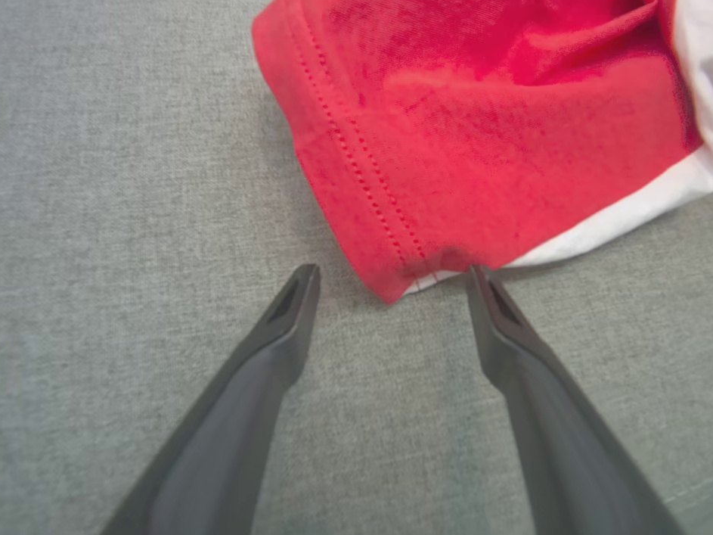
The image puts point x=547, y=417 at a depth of 60 mm.
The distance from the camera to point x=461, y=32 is 116 mm.
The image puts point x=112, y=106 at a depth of 127 mm.
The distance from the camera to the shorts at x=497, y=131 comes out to 106 mm.
